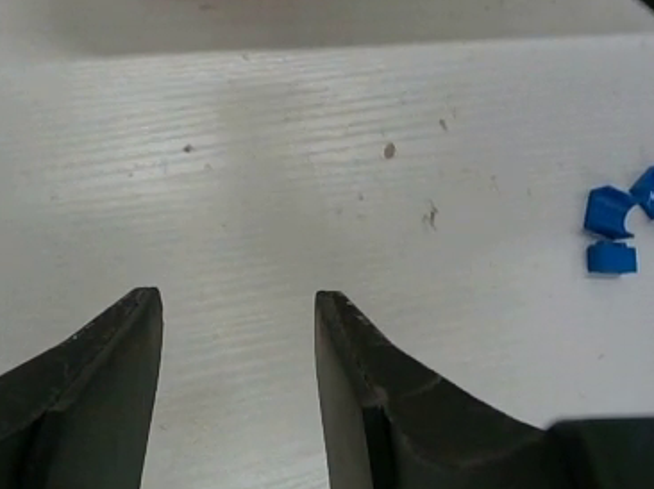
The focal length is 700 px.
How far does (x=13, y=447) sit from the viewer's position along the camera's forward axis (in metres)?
0.07

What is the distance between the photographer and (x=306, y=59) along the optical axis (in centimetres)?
23.6

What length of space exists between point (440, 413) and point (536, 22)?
9.01 inches

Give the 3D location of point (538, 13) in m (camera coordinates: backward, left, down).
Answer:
(-0.275, -0.082, -0.090)

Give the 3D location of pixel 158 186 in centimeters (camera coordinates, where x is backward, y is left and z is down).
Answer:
(-21.2, 5.2, -1.8)

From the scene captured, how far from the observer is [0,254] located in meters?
0.19

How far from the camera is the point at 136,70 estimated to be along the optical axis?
0.703ft

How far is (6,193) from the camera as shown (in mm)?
196

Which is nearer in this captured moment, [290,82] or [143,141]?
[143,141]

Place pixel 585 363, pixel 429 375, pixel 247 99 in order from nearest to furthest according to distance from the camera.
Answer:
pixel 429 375 → pixel 247 99 → pixel 585 363

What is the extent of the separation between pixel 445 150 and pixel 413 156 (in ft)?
0.04

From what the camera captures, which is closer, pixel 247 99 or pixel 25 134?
pixel 25 134

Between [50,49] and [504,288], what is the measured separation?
6.76 inches

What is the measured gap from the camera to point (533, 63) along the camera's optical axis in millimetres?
272

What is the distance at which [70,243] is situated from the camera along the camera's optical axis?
0.20 metres

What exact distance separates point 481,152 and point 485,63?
0.114 feet

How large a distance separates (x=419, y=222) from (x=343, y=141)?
38 mm

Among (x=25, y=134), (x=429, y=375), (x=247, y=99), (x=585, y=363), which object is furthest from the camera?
(x=585, y=363)

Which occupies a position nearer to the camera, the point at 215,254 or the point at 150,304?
the point at 150,304

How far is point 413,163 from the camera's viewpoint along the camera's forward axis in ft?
0.81

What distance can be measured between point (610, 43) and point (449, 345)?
0.14 meters

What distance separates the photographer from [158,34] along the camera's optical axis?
21.8cm

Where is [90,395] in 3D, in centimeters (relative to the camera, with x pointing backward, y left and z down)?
(-9.0, 3.1, 2.0)
